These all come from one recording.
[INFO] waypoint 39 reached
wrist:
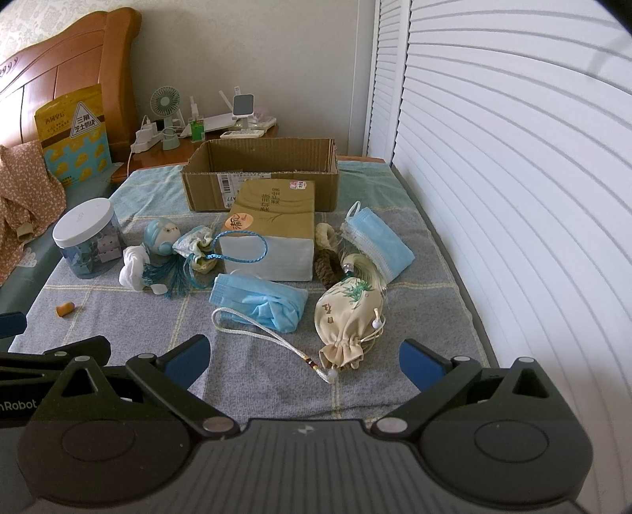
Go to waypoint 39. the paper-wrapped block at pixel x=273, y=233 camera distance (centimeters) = 28.3
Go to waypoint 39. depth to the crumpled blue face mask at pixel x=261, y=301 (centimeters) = 26.1
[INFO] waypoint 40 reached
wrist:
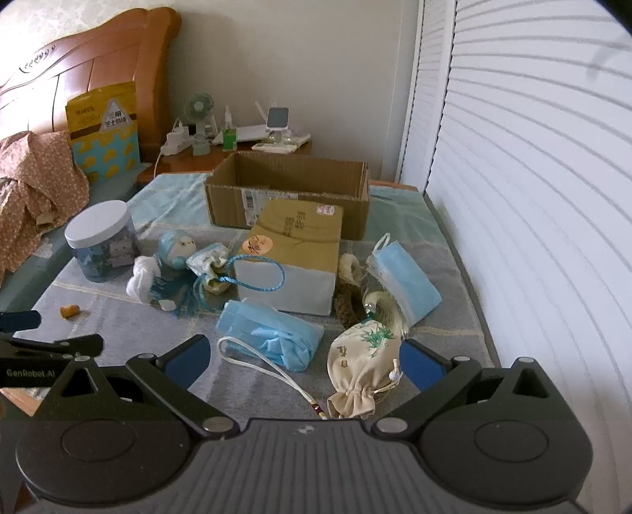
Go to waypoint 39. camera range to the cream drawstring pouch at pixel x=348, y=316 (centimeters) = 24.8
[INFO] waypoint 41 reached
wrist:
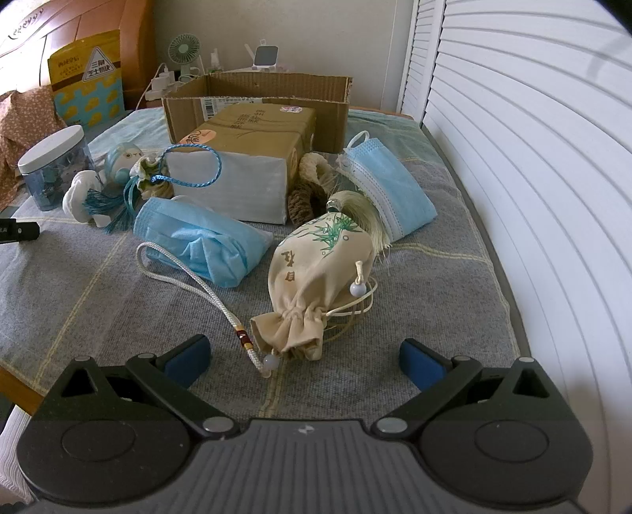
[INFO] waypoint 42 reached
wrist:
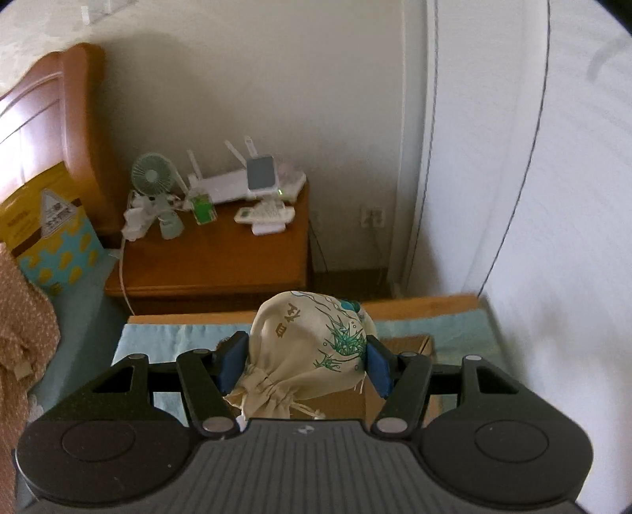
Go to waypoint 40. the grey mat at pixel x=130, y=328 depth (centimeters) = 26.9
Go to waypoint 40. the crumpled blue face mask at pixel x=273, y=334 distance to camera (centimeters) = 23.8
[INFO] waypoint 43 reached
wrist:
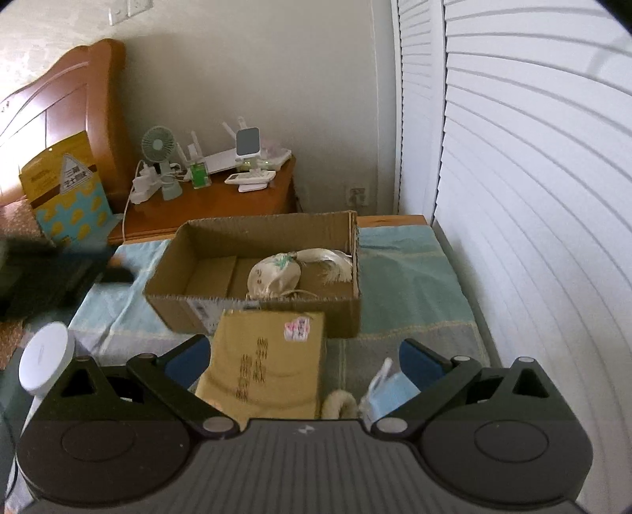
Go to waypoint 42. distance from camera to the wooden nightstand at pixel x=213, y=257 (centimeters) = 60.9
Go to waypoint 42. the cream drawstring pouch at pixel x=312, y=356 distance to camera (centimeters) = 12.9
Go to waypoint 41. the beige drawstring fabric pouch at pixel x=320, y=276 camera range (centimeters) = 13.7
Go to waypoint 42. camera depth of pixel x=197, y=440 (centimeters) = 5.2
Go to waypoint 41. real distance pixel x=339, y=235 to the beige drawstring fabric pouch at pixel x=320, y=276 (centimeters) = 2.4
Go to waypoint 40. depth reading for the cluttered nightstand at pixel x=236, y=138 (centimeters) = 86.0
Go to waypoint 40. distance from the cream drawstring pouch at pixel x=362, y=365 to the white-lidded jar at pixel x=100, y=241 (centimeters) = 32.0
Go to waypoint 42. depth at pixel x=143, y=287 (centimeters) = 56.8
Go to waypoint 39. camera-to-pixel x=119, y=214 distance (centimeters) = 43.7
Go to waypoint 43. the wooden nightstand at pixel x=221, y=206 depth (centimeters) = 68.4
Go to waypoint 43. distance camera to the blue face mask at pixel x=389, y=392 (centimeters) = 19.8
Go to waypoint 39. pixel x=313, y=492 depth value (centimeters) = 3.8
